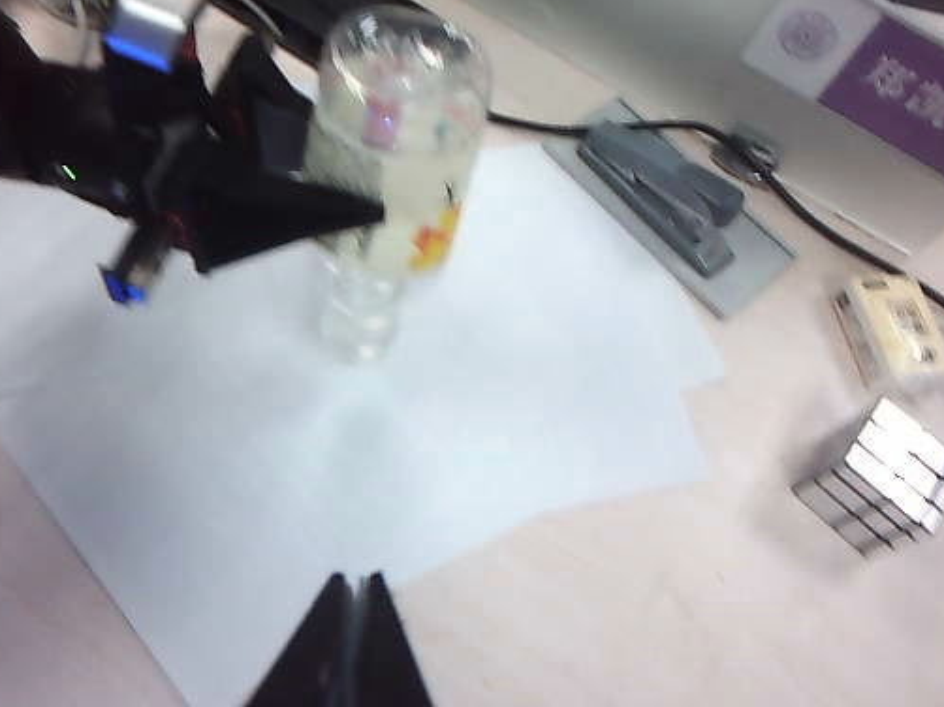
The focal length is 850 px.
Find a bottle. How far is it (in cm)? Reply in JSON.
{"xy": [384, 164], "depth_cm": 34.0}
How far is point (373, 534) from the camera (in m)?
0.469
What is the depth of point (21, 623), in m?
0.417
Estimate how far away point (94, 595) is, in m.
0.430
